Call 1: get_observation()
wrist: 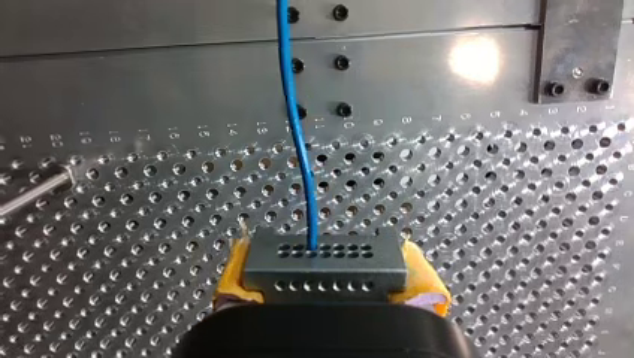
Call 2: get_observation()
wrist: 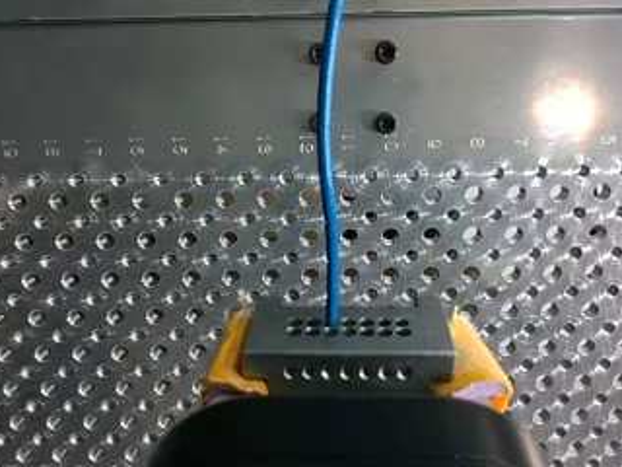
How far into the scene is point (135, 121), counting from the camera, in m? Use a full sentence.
The range from the camera to point (135, 121) is 0.279 meters.
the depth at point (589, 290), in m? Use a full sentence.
The range from the camera to point (589, 290) is 0.286 meters.
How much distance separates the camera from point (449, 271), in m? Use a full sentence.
Point (449, 271) has a depth from the camera of 0.288 meters.
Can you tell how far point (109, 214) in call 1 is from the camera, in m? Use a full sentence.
The distance between the lens and point (109, 214) in call 1 is 0.326 meters.
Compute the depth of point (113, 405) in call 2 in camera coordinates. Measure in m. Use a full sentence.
The distance between the lens and point (113, 405) in call 2 is 0.319 meters.
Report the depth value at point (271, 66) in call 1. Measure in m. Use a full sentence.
Measured from the camera, point (271, 66) in call 1 is 0.296 meters away.
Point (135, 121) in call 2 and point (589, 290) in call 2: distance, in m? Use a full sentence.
The distance separating point (135, 121) in call 2 and point (589, 290) in call 2 is roughly 0.235 meters.
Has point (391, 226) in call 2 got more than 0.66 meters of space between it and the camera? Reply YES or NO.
NO
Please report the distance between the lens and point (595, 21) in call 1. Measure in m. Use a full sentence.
The camera sees point (595, 21) in call 1 at a depth of 0.289 meters.
